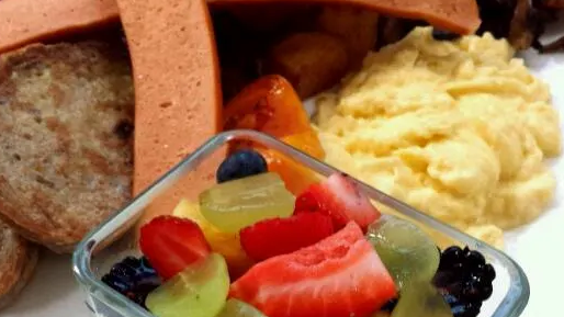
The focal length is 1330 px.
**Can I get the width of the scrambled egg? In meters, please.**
My estimate is 0.081 metres.

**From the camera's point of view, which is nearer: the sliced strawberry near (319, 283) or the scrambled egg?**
It looks like the sliced strawberry is nearer.

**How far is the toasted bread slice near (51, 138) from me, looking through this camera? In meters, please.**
It's 0.423 metres away.

